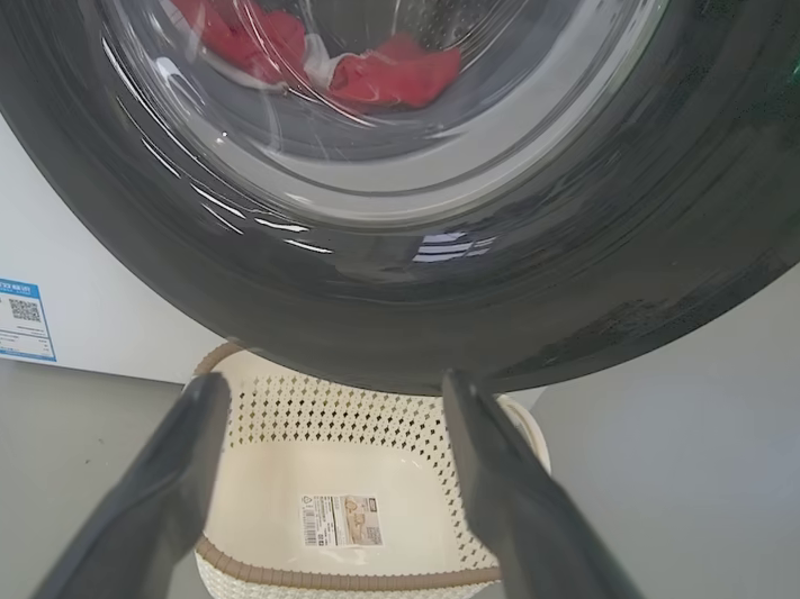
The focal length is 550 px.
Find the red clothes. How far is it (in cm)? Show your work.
Pixel: (392, 74)
Opposite edges: (189, 25), (445, 86)
Size in the image = sqrt((445 - 189)^2 + (86 - 25)^2) = 263 px
True size: about 19.1 cm
Depth = focal length * true size / size in the image = 550 * 19.1 / 263 = 39.9 cm
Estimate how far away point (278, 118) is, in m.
0.412
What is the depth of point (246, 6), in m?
0.402
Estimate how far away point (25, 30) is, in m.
0.317
